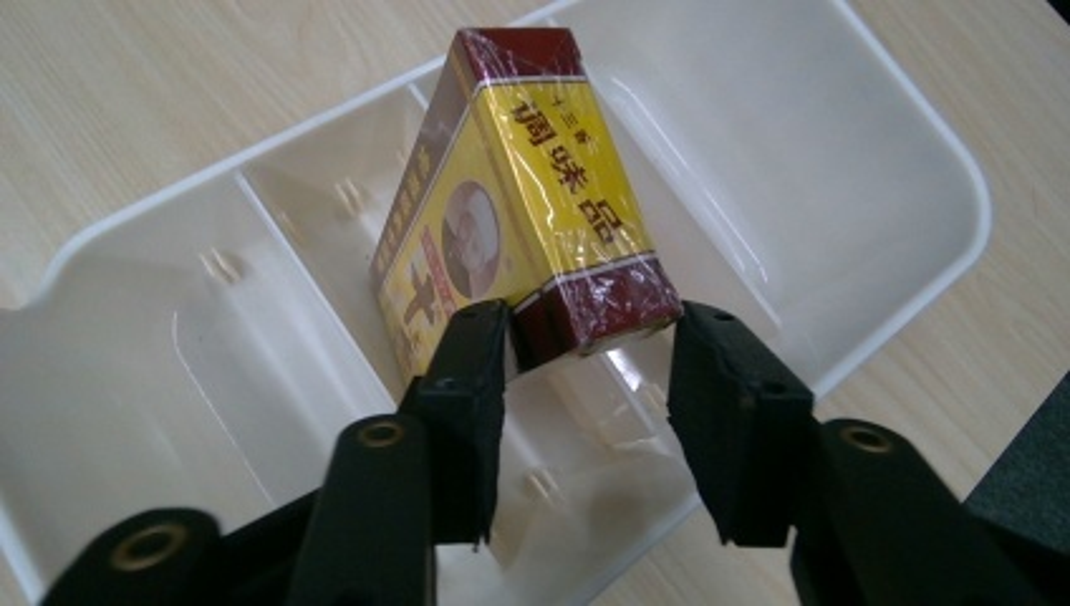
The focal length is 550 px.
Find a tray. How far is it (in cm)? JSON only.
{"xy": [909, 152], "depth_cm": 16.2}
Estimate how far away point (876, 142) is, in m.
0.169
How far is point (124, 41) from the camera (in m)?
0.212
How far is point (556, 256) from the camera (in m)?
0.085
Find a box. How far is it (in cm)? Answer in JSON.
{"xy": [531, 215], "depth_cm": 8.6}
